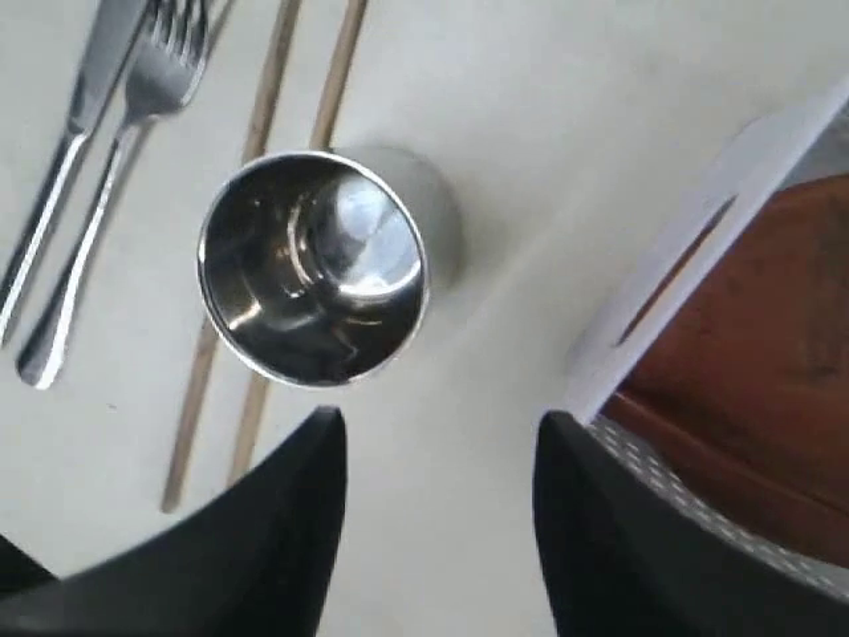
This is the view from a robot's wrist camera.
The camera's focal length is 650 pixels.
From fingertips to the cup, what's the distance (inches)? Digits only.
5.9
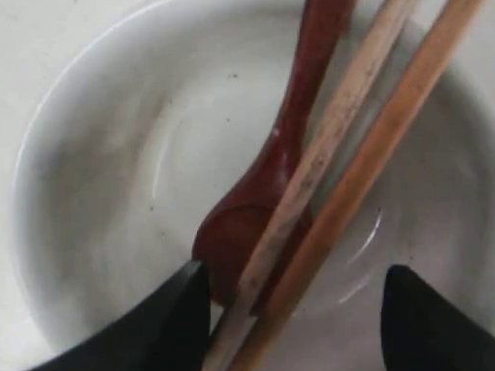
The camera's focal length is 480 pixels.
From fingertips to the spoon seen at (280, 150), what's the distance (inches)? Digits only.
1.6
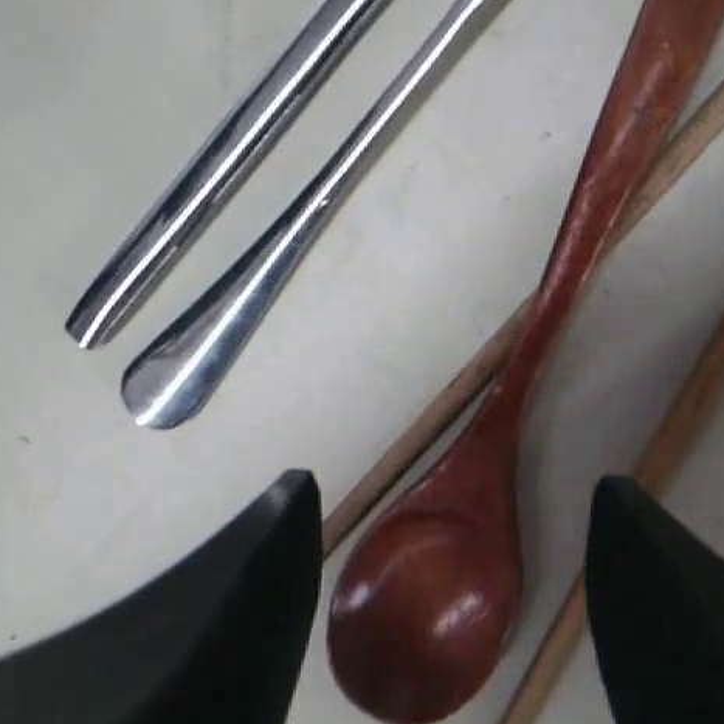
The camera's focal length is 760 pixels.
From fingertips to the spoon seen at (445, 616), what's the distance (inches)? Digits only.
1.9
